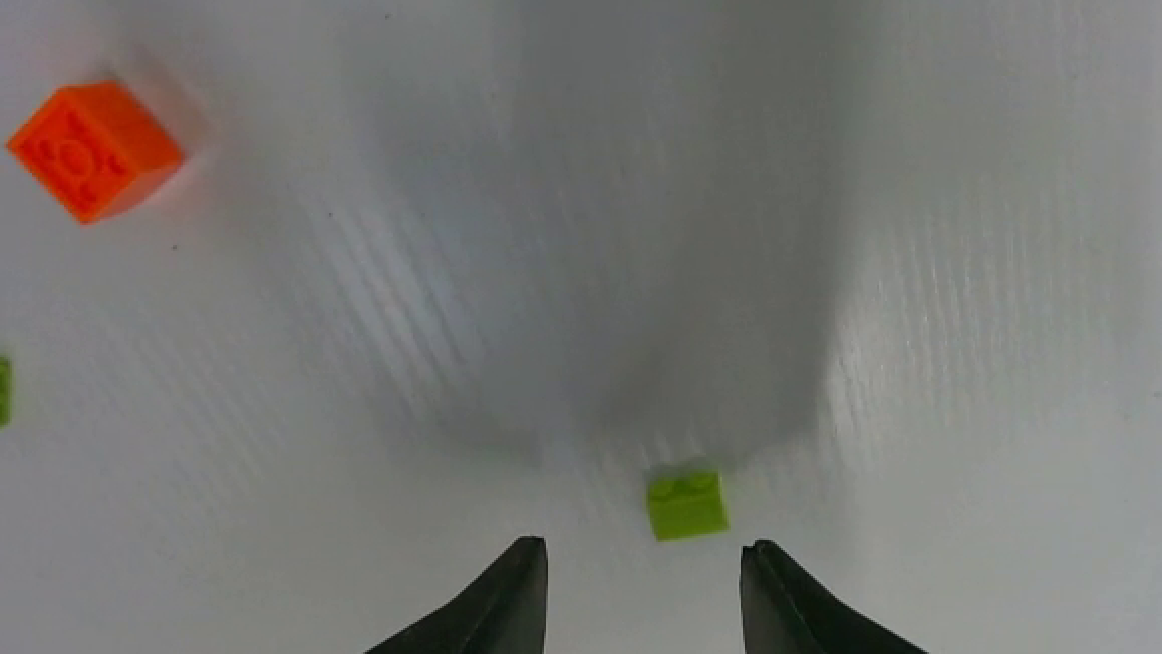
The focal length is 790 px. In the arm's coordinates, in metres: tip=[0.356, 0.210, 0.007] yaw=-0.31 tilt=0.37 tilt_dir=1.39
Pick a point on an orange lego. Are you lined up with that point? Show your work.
Orange lego: pixel (95, 147)
Where the gripper would land: (647, 497)
Offset right in the picture ≈ -0.089 m
Offset up in the picture ≈ 0.072 m
Picture right, in the arm's axes = (cos(yaw), sin(yaw)) = (cos(-0.31), sin(-0.31)) = (0.952, -0.305)
Picture up, in the arm's axes = (-sin(yaw), cos(yaw)) = (0.305, 0.952)
Move = offset right × picture right + offset up × picture up = -0.089 × (0.952, -0.305) + 0.072 × (0.305, 0.952) = (-0.063, 0.096) m
New position = tip + move = (0.356, 0.210) + (-0.063, 0.096) = (0.293, 0.306) m
Length of the move = √((-0.063)² + 0.096²) = 0.115 m
Lined up (within 0.02 m)? 0.115 ≥ 0.02, so no
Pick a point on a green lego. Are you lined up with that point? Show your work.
Green lego: pixel (685, 504)
Where the gripper would land: (647, 497)
Offset right in the picture ≈ 0.008 m
Offset up in the picture ≈ 0.001 m
Picture right, in the arm's axes = (cos(yaw), sin(yaw)) = (cos(-0.31), sin(-0.31)) = (0.952, -0.305)
Picture up, in the arm's axes = (-sin(yaw), cos(yaw)) = (0.305, 0.952)
Move = offset right × picture right + offset up × picture up = 0.008 × (0.952, -0.305) + 0.001 × (0.305, 0.952) = (0.008, -0.001) m
New position = tip + move = (0.356, 0.210) + (0.008, -0.001) = (0.364, 0.209) m
Length of the move = √(0.008² + (-0.001)²) = 0.008 m
Lined up (within 0.02 m)? 0.008 < 0.02, so yes
